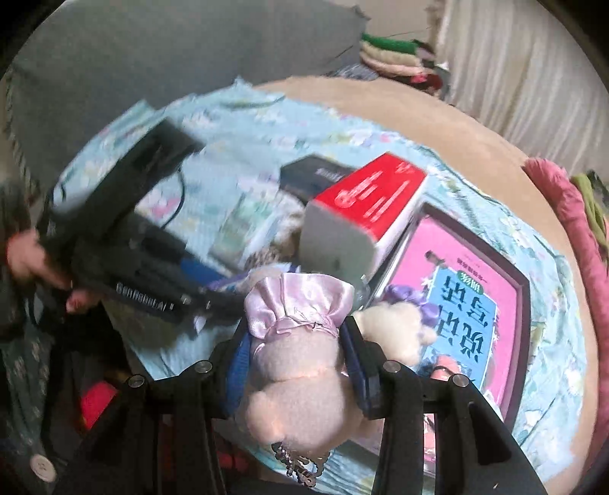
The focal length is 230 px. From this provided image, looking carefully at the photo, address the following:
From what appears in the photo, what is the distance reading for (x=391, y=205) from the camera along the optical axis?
0.20m

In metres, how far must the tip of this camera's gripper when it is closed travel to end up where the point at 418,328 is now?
0.10

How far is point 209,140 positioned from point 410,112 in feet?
2.51

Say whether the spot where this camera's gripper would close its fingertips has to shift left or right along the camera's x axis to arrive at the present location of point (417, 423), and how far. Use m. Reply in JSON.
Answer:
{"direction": "right", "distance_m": 0.032}

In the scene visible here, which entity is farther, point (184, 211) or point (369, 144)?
point (369, 144)

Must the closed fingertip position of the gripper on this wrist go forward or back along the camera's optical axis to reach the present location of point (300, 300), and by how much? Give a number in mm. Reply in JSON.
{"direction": "back", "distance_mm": 22}

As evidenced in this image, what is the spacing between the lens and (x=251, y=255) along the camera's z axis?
0.23 m

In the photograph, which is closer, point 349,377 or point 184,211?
point 349,377

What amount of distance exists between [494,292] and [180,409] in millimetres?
369

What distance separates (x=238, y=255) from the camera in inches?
9.26

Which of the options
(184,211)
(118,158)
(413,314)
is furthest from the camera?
(118,158)

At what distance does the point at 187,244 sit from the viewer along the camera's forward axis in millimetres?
264

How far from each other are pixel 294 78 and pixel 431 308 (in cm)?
112.0

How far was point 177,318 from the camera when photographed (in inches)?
5.03

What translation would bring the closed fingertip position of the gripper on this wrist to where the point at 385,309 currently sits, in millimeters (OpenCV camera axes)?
(68, 3, 51)

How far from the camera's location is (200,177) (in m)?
0.34

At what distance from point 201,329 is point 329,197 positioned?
0.555 ft

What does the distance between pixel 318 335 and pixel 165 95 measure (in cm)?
79.8

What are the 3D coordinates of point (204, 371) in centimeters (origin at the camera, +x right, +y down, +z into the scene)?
(-3.5, 4.1, 7.4)

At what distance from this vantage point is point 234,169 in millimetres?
362

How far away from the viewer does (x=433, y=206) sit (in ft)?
0.96

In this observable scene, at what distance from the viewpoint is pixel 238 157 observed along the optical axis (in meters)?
0.39

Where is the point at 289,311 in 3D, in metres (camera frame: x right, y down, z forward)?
(-0.005, 0.023, 0.104)

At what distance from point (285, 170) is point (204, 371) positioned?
24.5 centimetres

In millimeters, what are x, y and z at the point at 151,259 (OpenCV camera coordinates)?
(-104, -1, 141)

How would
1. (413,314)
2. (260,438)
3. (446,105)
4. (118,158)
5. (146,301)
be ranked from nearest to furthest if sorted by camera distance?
(260,438) → (146,301) → (413,314) → (118,158) → (446,105)

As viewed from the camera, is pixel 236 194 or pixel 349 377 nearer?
pixel 349 377
